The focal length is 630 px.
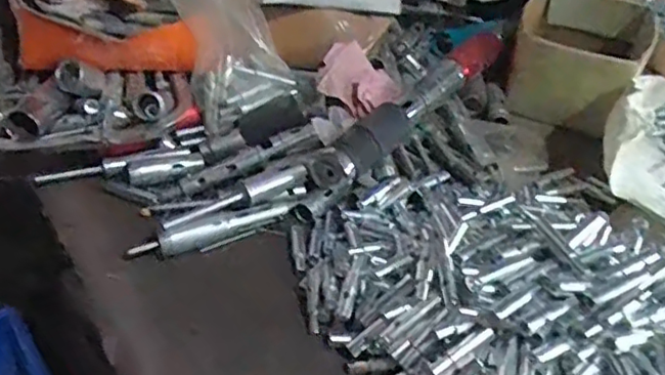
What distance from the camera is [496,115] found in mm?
695

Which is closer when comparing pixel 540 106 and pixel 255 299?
pixel 255 299

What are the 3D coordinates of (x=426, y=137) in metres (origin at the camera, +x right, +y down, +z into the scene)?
(0.095, -0.051, 0.647)

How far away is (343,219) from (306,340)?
119mm

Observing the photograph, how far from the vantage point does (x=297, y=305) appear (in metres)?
0.487

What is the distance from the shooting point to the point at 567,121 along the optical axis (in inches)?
27.70

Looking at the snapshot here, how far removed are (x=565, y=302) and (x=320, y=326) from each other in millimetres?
175

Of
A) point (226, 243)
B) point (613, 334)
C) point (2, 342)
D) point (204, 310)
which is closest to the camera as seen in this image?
point (613, 334)

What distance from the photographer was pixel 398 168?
2.003ft

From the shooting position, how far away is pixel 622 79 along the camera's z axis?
67.0 centimetres

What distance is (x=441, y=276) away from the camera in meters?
0.453

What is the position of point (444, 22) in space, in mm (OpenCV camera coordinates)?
(133, -196, 751)

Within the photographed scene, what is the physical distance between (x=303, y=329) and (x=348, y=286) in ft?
0.152

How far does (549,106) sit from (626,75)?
0.082 metres

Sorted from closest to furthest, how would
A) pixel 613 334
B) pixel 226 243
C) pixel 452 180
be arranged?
pixel 613 334 < pixel 226 243 < pixel 452 180

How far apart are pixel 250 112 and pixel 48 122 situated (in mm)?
178

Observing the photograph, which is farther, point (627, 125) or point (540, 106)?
point (540, 106)

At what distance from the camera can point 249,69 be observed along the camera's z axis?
62.1 centimetres

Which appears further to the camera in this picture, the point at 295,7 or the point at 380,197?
the point at 295,7

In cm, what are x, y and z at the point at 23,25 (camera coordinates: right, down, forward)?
(-25.2, -13.2, 51.7)

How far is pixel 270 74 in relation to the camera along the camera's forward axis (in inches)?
24.96

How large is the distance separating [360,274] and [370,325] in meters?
0.039

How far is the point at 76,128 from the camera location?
55.6 cm
